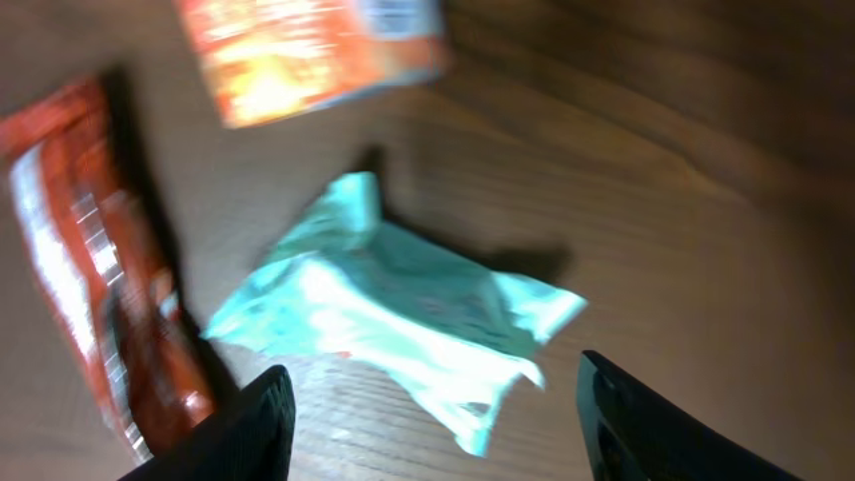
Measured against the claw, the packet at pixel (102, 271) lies left.
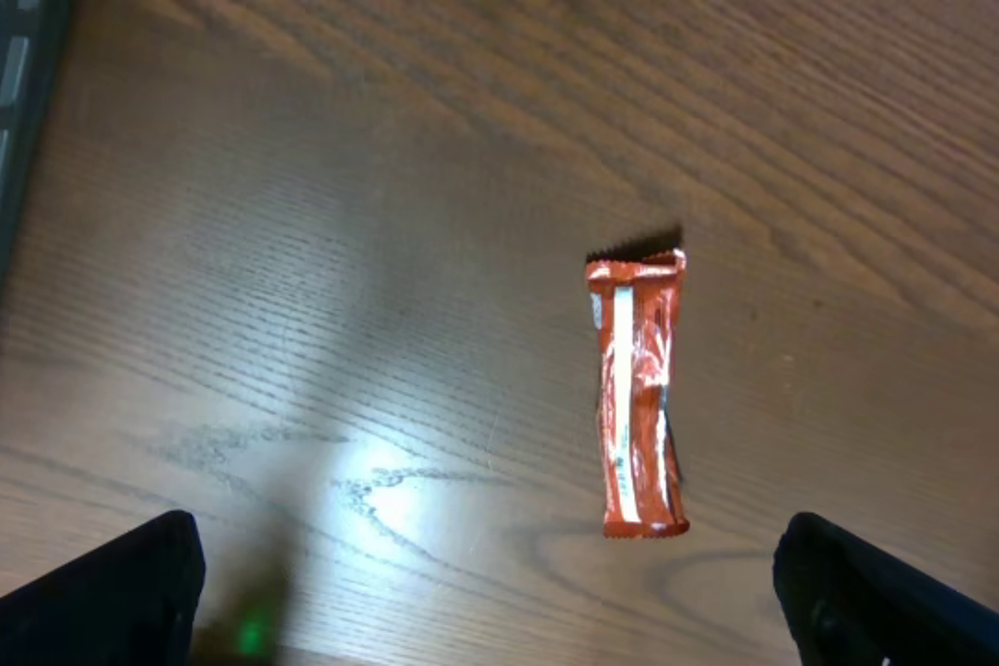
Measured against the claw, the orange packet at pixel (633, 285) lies right.
